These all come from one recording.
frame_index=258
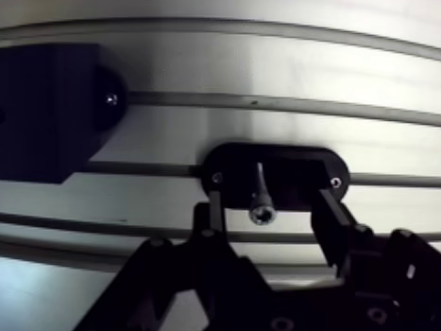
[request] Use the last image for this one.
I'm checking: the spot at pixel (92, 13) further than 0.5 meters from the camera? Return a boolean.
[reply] false
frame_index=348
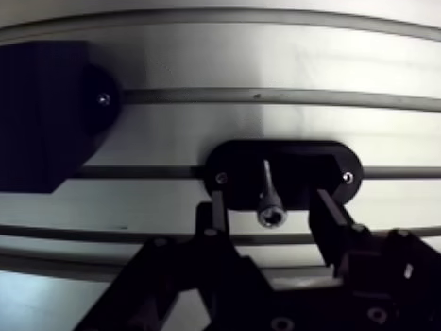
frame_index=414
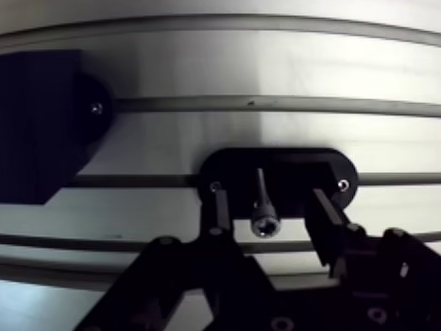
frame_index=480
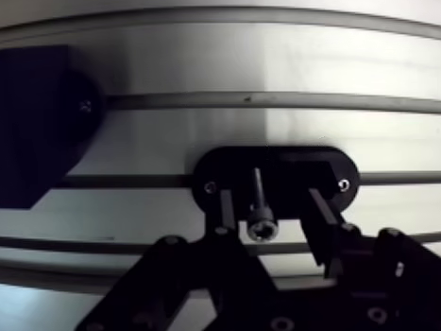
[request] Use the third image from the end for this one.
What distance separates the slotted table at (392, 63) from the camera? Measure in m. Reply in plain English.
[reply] Somewhere near 0.212 meters.
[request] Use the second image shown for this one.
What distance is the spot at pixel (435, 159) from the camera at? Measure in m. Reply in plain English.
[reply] Its depth is about 0.233 meters.
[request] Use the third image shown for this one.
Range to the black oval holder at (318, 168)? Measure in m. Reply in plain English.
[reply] It's about 0.220 meters away.
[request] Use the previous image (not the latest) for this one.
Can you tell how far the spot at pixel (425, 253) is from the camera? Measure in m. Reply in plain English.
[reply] About 0.118 meters from the camera.
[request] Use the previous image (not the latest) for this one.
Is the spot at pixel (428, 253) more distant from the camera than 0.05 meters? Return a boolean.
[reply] true
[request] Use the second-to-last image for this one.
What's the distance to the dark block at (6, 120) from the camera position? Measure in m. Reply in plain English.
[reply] It's 0.148 meters away.
